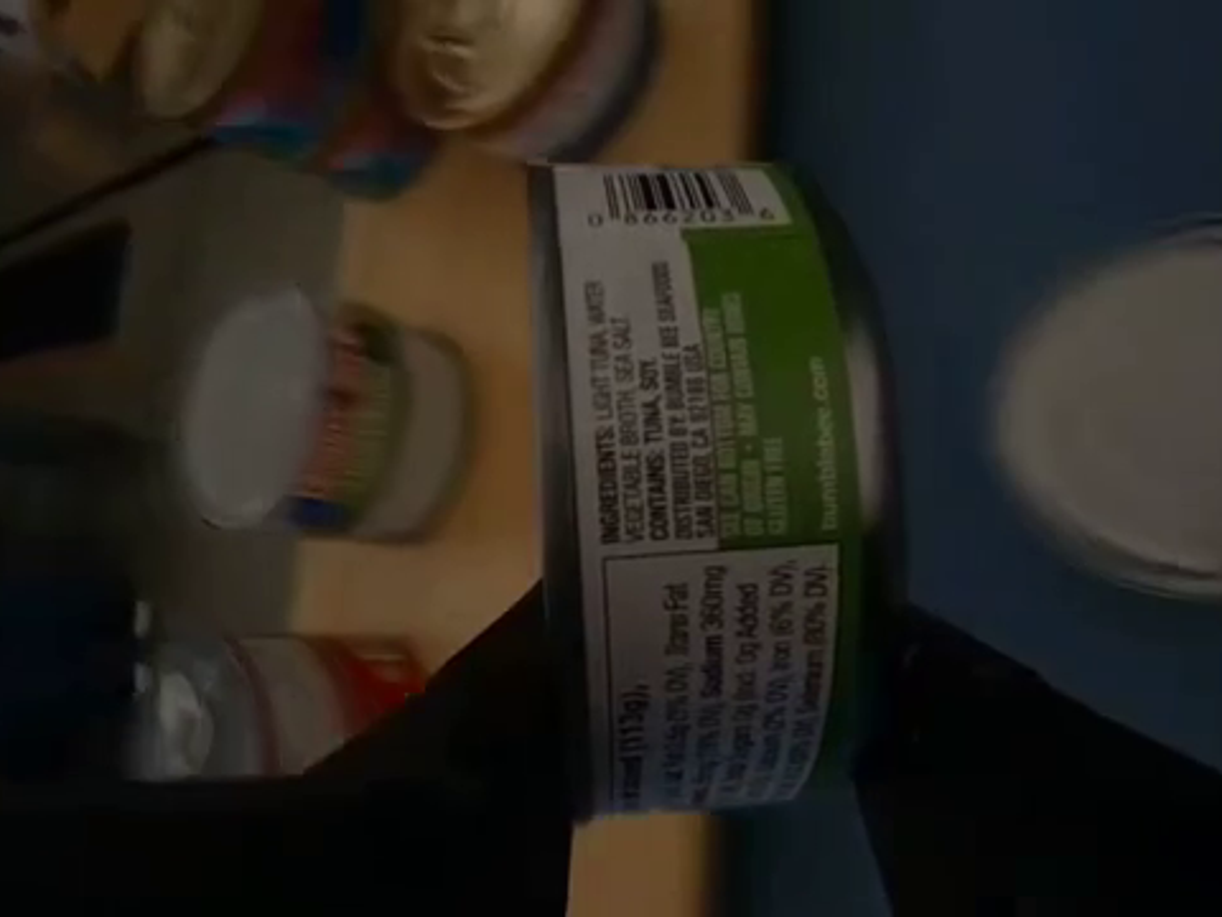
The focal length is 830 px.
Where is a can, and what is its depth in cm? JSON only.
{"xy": [719, 485], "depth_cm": 7.4}
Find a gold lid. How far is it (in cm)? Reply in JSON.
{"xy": [477, 52], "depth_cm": 25.2}
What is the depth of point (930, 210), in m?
0.25
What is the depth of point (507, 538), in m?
0.27
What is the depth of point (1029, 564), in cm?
21.8
